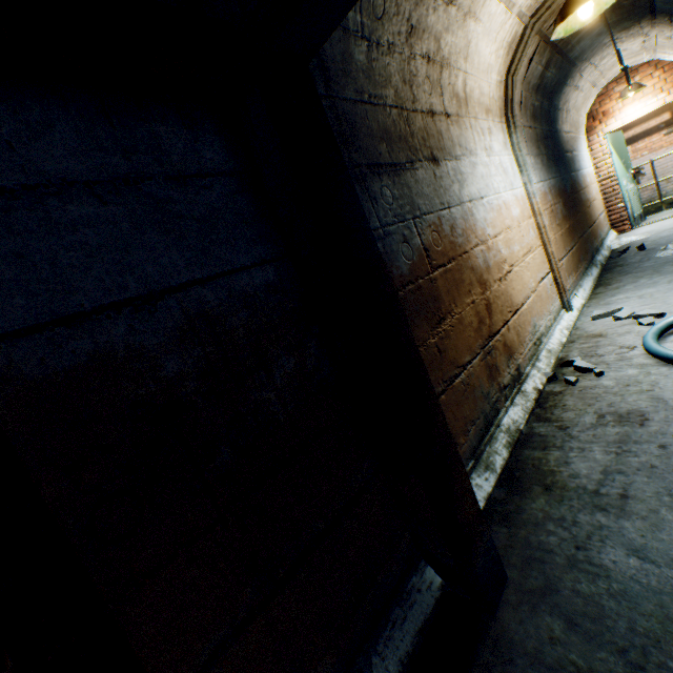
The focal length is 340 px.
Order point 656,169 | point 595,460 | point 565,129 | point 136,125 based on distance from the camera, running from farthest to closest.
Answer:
point 656,169
point 565,129
point 595,460
point 136,125

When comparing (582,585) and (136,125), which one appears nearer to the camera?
(136,125)

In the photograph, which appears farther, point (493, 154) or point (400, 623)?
point (493, 154)

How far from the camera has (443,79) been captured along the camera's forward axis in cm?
250

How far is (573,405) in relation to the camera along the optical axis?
2.36 m

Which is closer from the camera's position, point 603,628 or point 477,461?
point 603,628

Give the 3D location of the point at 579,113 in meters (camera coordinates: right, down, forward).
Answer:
(4.77, -4.38, 6.60)

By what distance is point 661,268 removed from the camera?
4.28m

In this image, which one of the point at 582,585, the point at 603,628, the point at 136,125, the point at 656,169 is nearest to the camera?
the point at 136,125

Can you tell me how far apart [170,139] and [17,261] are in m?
0.59

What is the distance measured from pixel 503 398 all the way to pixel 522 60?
339 cm

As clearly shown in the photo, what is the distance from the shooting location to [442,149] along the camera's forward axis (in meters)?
2.44

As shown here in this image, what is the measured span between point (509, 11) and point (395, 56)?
5.52ft

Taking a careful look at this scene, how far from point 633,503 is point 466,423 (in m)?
0.78

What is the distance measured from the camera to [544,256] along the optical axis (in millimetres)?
3703

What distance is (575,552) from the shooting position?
1411 millimetres

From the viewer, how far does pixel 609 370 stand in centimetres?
259

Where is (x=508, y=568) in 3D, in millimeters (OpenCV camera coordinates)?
(747, 1007, 1462)

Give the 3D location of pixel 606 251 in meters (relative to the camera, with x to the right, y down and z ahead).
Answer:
(4.95, -1.55, 6.18)

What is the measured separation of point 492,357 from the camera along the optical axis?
240 centimetres

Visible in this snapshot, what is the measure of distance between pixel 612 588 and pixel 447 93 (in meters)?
3.09

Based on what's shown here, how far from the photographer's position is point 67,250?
2.82 feet

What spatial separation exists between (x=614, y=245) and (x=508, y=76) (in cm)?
491
